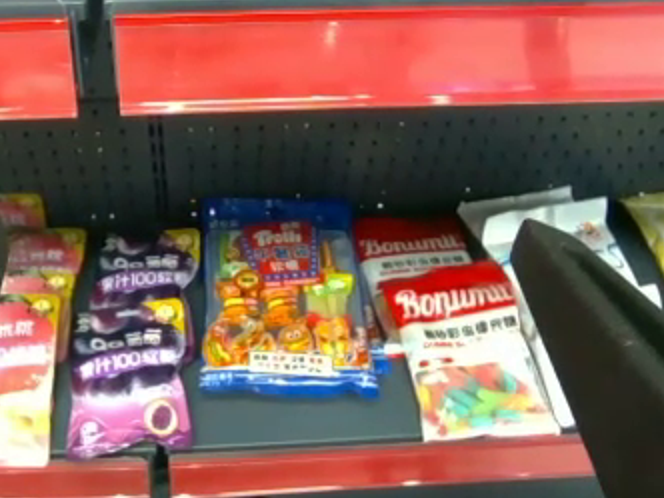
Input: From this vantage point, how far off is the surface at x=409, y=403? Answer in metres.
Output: 0.626 m.
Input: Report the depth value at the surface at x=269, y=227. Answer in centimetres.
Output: 69.5 cm.
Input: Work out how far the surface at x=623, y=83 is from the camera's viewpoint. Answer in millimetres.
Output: 307 mm.
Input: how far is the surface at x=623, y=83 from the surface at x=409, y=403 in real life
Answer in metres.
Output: 0.389 m.
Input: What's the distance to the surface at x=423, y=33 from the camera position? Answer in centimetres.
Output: 27.8 cm.
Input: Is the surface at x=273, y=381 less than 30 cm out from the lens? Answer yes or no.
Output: No.
